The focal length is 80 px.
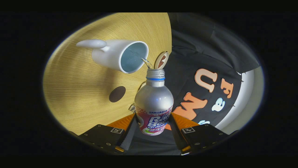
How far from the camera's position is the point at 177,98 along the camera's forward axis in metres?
0.692

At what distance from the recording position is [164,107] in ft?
0.336

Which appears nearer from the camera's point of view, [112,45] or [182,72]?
[112,45]

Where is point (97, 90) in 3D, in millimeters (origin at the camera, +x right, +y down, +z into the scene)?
(-150, 15, 169)

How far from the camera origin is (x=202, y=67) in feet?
2.050

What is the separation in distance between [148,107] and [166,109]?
0.027 metres

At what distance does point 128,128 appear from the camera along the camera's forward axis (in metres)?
0.084

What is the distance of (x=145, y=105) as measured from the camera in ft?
0.337

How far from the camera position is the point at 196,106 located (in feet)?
2.077

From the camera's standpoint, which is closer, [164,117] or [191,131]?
[191,131]

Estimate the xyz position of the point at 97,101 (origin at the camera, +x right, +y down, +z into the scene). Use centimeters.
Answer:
(-16.9, 5.9, 18.5)

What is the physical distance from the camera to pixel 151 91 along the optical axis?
0.104 metres

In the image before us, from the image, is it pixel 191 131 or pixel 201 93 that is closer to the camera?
pixel 191 131

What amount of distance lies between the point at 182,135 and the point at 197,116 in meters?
0.805

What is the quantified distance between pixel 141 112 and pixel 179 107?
26.79 inches

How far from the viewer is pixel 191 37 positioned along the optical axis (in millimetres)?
508

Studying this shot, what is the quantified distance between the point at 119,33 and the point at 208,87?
84.0 cm

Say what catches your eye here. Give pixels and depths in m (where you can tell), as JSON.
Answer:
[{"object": "bottle", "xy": [153, 102], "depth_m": 0.100}, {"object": "cup", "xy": [119, 55], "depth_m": 0.093}, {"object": "small round coaster", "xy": [161, 60]}, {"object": "wooden table", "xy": [81, 100]}, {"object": "dark brown round disc", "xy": [117, 94]}]
